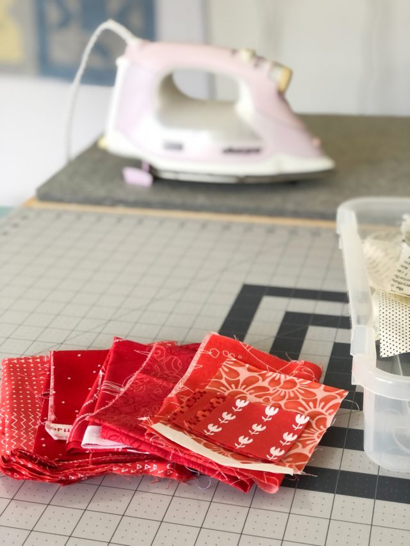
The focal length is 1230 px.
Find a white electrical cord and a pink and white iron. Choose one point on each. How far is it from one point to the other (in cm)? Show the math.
White electrical cord: pixel (82, 68), depth ≈ 156.7 cm
Pink and white iron: pixel (207, 123), depth ≈ 149.4 cm
Gap in the image plane ≈ 17.8 cm
Depth gap = 156.7 - 149.4 = 7.3 cm
Straight-line distance = √(gap in the image plane² + depth gap²) = √(17.8² + 7.3²) = 19.2 cm
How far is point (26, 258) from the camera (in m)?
1.368
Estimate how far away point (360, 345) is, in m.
1.019
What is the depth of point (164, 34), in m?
1.894
